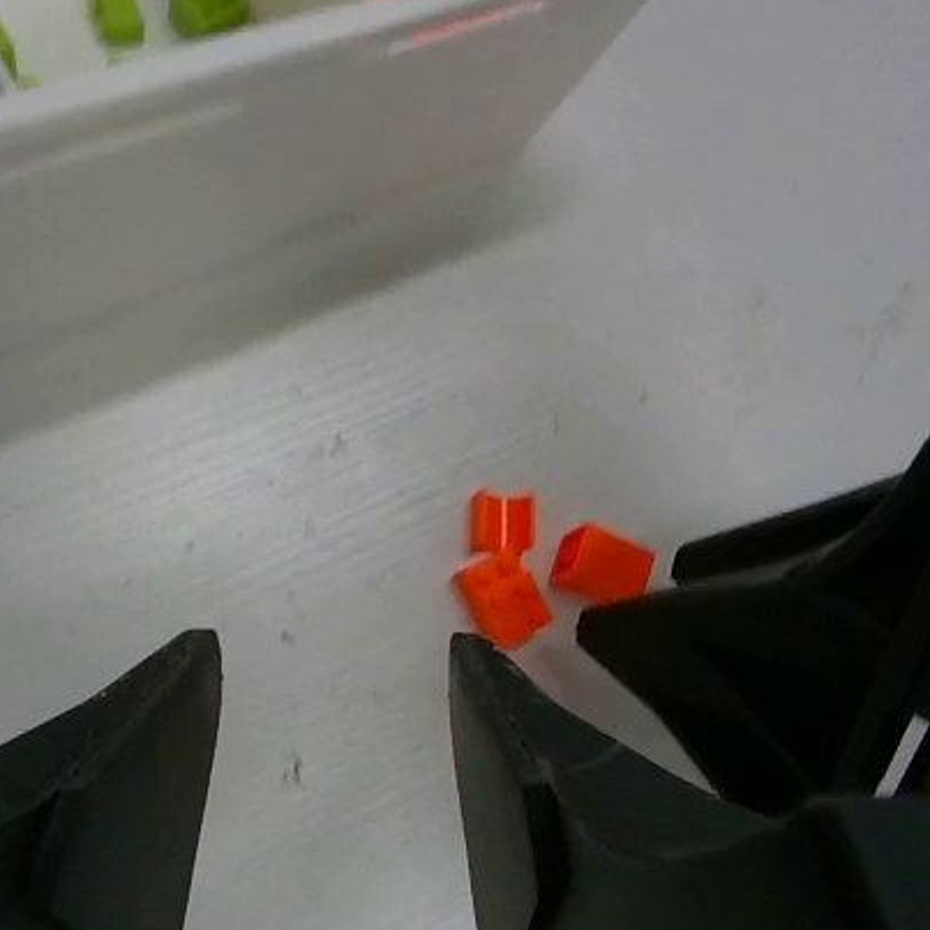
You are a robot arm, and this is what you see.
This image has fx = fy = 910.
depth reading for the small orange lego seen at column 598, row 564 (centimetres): 25.0
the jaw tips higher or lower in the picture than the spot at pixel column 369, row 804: higher
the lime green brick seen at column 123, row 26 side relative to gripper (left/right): left
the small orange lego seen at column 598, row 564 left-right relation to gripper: right
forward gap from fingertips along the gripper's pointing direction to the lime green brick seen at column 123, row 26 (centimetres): 19.3
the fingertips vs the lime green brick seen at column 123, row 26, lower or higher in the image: lower
